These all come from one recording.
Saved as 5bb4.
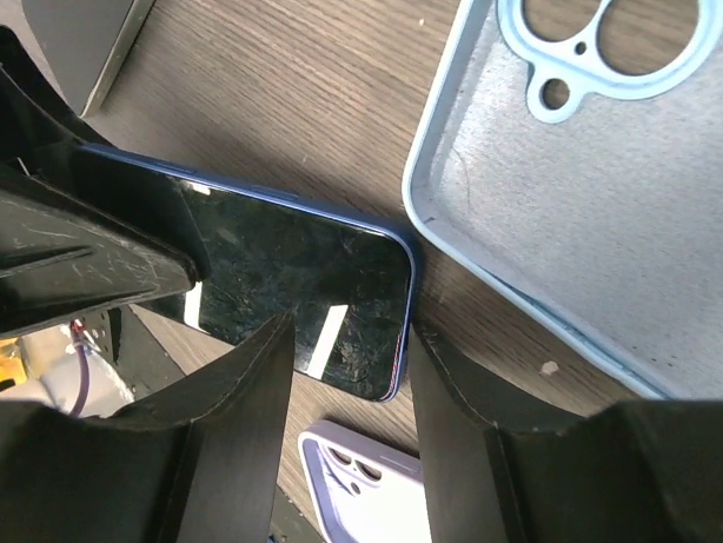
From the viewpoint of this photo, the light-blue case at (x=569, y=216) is 11 centimetres away.
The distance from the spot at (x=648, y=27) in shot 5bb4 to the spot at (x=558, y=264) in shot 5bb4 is 5 centimetres.
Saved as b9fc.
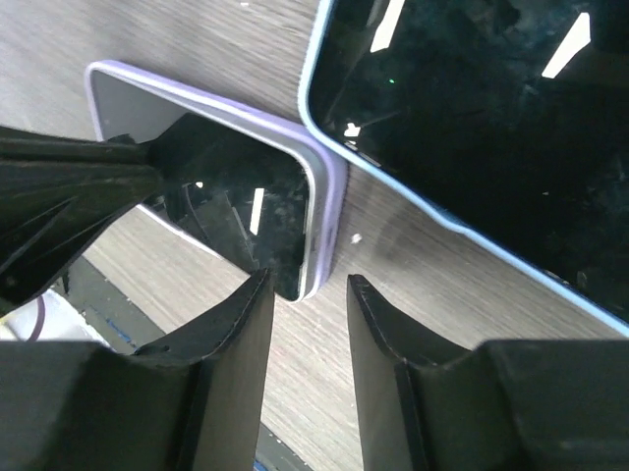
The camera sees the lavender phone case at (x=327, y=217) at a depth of 14 centimetres.
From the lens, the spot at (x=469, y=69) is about 10 centimetres away.
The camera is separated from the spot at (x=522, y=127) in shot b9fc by 9 centimetres.
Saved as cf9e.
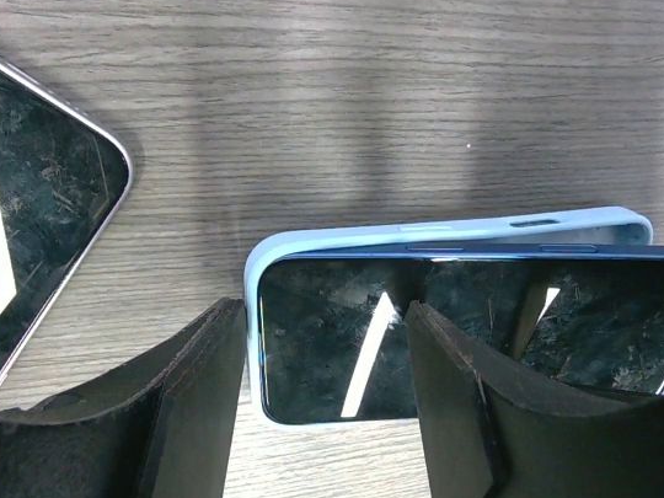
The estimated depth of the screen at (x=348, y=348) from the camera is 16 centimetres.
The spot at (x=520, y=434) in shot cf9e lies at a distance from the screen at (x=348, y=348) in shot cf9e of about 10 centimetres.
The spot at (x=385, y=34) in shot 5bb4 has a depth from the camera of 12 centimetres.
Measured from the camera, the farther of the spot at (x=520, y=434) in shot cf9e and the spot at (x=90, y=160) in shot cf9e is the spot at (x=90, y=160) in shot cf9e.
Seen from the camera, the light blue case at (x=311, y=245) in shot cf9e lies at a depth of 14 centimetres.
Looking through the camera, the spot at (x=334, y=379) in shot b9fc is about 20 centimetres away.
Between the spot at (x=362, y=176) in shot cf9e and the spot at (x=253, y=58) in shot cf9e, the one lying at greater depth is the spot at (x=362, y=176) in shot cf9e.
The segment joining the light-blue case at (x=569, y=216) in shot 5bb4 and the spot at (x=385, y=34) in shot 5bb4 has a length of 7 centimetres.
